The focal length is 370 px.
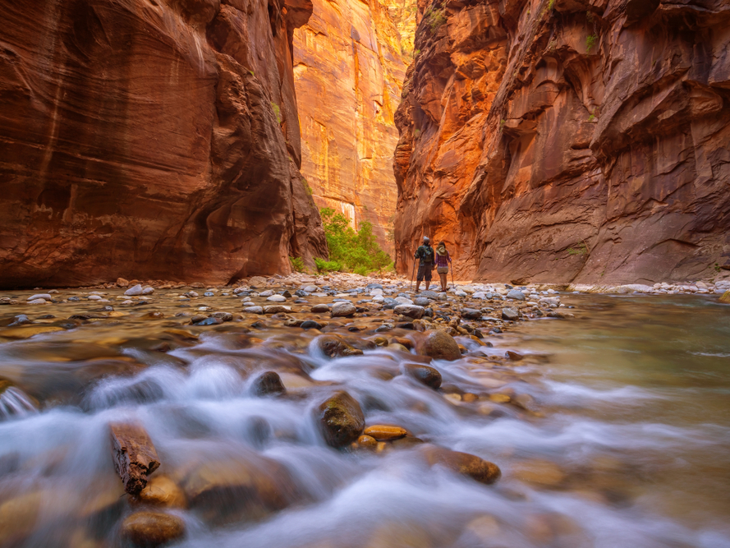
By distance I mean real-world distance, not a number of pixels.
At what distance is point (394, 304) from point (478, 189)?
14.9 m

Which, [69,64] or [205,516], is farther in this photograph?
[69,64]

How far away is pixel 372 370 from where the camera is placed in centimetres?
240

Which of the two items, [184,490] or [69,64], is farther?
[69,64]

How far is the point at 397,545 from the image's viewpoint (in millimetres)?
1080

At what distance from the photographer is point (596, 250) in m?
11.5

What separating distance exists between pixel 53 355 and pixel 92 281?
6198 millimetres

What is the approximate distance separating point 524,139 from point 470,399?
16.1m

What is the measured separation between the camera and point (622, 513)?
1174mm

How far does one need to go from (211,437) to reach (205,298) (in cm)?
466

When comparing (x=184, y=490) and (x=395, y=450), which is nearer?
(x=184, y=490)

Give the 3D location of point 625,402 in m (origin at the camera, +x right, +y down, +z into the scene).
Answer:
(1.49, 0.73, 2.06)

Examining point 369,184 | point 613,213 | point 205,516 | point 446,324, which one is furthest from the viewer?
point 369,184

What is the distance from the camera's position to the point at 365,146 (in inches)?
2083

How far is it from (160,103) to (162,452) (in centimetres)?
777

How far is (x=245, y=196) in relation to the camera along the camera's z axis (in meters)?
9.66

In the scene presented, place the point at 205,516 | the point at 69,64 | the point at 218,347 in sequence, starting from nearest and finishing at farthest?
the point at 205,516 < the point at 218,347 < the point at 69,64

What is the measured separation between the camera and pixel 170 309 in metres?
4.33

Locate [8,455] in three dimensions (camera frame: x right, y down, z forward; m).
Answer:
(-1.21, 0.62, 1.29)

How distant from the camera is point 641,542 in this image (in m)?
1.06

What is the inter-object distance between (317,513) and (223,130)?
8718mm

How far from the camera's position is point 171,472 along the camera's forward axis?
128 centimetres

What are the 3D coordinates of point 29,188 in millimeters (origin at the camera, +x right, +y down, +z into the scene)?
(-5555, -1417, 6266)
